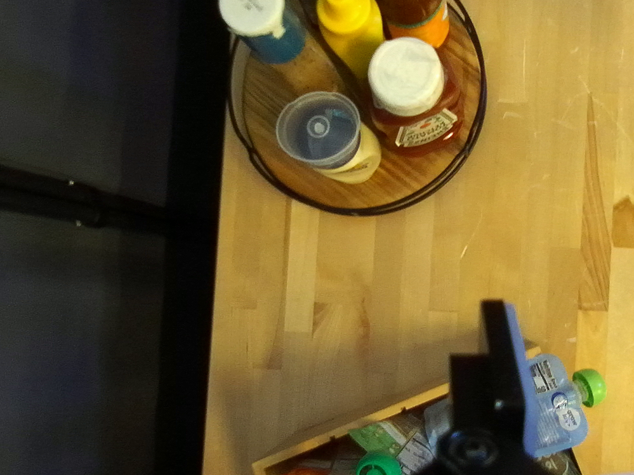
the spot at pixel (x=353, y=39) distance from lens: 51.8 centimeters.
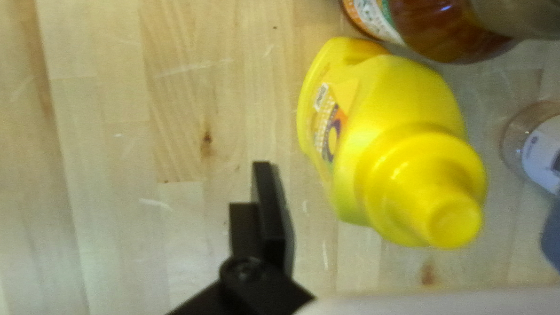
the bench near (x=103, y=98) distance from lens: 28.0 centimeters.
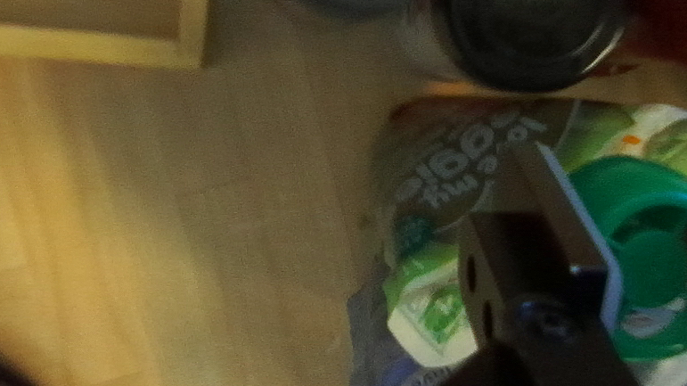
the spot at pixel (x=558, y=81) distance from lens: 22.8 centimeters.
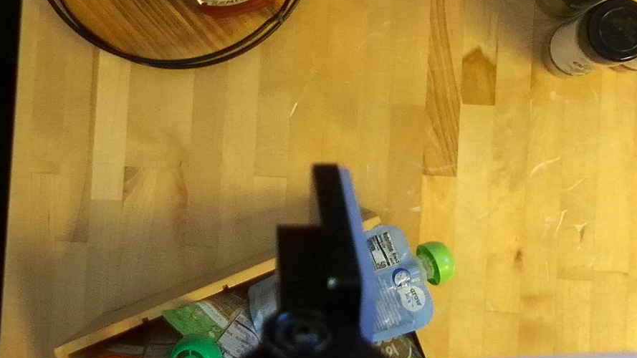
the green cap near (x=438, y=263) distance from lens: 57.4 centimeters.
